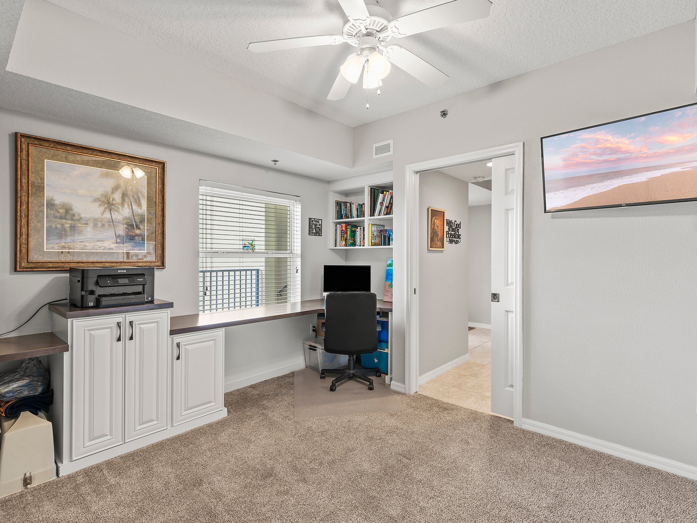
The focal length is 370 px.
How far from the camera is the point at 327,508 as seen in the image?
188 centimetres

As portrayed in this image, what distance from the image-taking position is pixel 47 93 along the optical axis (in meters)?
2.20

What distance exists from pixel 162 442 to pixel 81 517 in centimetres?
73

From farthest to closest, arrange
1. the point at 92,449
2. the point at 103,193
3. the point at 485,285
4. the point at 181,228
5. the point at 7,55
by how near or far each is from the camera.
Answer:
the point at 485,285 > the point at 181,228 > the point at 103,193 > the point at 92,449 > the point at 7,55

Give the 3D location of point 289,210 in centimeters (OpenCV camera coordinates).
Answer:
(-65, -57, 420)

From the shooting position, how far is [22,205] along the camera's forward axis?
247 centimetres

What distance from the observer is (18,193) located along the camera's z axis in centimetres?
246

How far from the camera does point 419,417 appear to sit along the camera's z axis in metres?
2.91

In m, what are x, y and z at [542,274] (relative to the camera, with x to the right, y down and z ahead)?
(1.38, 0.09, 2.60)

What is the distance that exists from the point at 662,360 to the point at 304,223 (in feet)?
11.0

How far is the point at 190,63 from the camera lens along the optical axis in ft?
8.52

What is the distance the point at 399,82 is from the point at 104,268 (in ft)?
7.98

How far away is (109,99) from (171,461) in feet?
7.27

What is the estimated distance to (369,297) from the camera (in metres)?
3.39

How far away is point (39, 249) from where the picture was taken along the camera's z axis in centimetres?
255

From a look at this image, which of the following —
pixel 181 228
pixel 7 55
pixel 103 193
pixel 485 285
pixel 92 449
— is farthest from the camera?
pixel 485 285

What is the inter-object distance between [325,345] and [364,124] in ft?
7.27

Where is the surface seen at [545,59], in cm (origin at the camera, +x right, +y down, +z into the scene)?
(133, -136, 247)

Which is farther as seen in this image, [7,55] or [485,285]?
[485,285]

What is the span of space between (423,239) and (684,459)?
7.94 ft

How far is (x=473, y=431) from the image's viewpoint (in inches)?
105

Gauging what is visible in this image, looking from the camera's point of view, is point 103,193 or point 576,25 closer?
point 576,25

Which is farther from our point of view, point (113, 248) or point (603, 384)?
point (113, 248)
